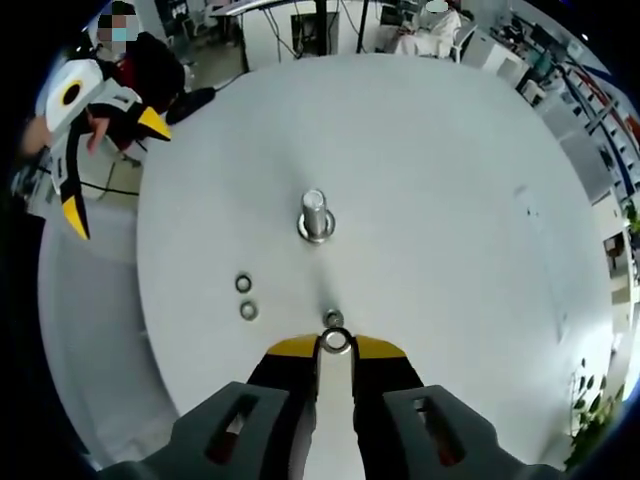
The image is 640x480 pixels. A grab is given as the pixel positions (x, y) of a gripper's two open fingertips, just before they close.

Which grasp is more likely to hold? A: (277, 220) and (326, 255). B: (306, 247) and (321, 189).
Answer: B

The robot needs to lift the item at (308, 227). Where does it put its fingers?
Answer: [[291, 219], [338, 216]]

